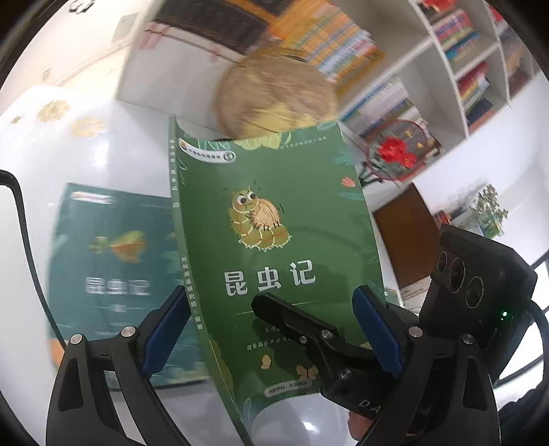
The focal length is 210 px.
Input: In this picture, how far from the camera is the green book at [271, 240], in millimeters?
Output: 150 mm.
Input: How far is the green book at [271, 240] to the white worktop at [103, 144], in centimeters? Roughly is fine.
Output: About 34 cm apart.
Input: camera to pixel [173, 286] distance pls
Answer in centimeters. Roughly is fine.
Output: 20 cm.
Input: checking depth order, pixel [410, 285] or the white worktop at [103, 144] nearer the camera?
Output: The white worktop at [103, 144] is in front.
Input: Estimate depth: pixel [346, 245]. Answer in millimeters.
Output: Close to 152 mm.
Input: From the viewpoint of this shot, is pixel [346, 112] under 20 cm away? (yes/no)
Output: no
